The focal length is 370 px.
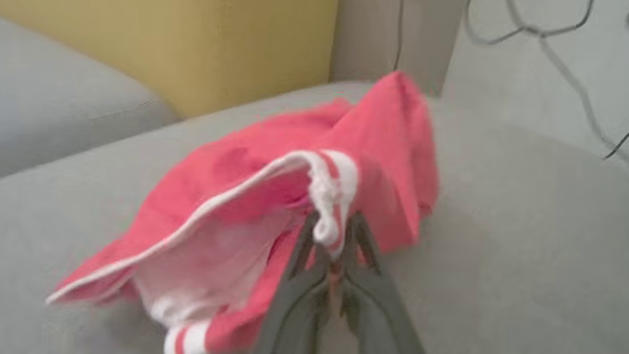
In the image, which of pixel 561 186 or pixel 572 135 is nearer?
pixel 561 186

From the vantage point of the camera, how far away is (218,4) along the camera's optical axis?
0.549m

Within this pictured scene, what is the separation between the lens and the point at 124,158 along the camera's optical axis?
336 millimetres

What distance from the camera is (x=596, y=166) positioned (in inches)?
16.67

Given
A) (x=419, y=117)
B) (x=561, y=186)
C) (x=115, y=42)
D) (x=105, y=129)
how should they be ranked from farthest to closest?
1. (x=115, y=42)
2. (x=105, y=129)
3. (x=561, y=186)
4. (x=419, y=117)

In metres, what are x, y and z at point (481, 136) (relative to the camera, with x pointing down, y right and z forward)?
(-0.050, 0.205, 0.449)

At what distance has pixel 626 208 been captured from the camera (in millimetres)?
351

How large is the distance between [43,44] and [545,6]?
0.998 meters

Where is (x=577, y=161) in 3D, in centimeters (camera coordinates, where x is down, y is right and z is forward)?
(-1.9, 31.4, 42.6)

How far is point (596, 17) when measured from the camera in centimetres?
67.4

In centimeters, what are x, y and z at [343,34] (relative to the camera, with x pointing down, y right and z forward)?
(-29.0, 5.9, 76.4)

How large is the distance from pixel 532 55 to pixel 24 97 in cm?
90.4

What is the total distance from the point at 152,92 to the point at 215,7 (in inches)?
6.95

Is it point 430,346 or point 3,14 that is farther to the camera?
point 3,14

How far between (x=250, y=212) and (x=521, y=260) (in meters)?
0.217

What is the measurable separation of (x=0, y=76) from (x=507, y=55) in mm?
921

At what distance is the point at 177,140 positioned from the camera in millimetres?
377

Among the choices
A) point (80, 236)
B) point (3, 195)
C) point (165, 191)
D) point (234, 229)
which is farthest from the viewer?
point (3, 195)

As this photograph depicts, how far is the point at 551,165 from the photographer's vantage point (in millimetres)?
407

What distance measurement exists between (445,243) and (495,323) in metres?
0.067

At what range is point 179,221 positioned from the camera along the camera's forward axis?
0.170 meters

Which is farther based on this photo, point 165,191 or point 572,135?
point 572,135

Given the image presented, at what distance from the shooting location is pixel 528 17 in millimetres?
744
